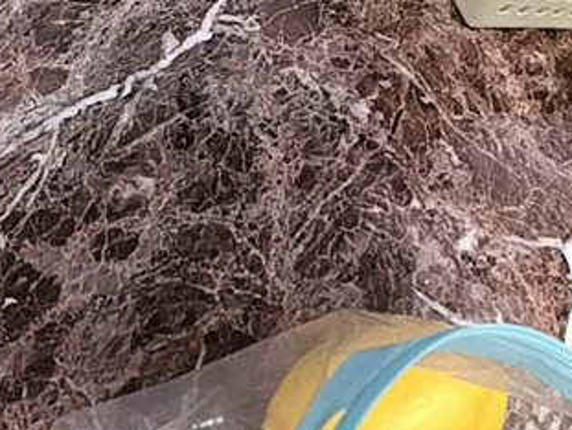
Tell me whether the spot at (377, 283) is closer to the camera than the spot at (515, 155). Format: JSON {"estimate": true}
How distant is the spot at (515, 155) from the spot at (526, 237)? [cm] Roughly is fine. Format: JSON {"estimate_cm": 5}
Any idea how far the spot at (127, 388) is from the spot at (377, 283)? [cm] Roughly is fine. Format: JSON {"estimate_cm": 11}
What is the range offset of the spot at (217, 21) behind the spot at (490, 418)? [cm] Roughly is fine. Format: JSON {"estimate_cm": 11}
